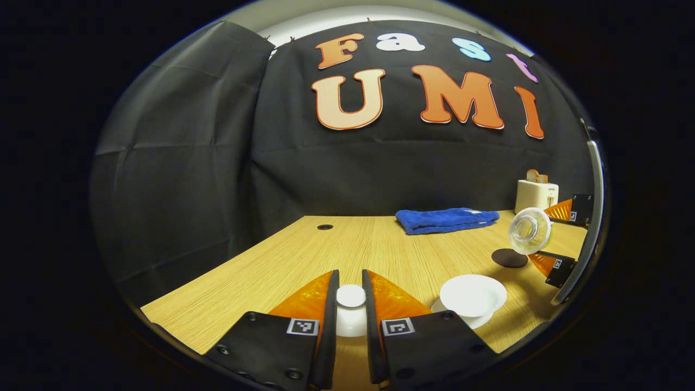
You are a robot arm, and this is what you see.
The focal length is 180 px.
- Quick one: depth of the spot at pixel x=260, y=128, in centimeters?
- around 72 centimeters
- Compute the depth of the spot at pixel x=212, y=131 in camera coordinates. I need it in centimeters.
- around 47 centimeters
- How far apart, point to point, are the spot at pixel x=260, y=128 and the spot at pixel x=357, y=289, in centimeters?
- around 88 centimeters
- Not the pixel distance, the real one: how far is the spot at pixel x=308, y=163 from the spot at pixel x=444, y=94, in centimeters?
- around 68 centimeters
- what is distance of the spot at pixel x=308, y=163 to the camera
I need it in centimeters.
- around 72 centimeters
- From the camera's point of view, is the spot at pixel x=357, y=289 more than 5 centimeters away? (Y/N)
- Y
